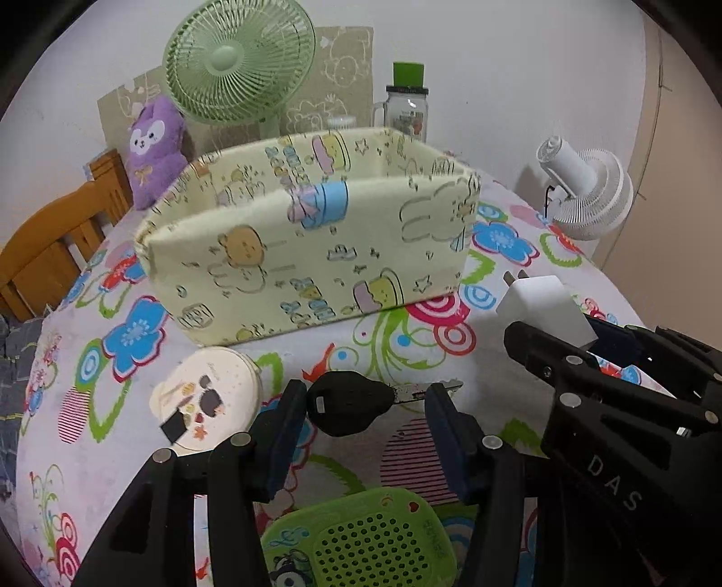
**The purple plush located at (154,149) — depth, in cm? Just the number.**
31.8

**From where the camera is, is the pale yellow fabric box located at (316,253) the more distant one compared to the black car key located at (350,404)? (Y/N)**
Y

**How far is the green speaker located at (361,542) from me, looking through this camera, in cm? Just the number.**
9.5

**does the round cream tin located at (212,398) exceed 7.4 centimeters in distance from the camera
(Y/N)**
Y

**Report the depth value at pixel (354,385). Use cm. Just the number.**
12.3

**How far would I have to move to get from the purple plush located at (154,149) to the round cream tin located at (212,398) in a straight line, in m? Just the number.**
0.477

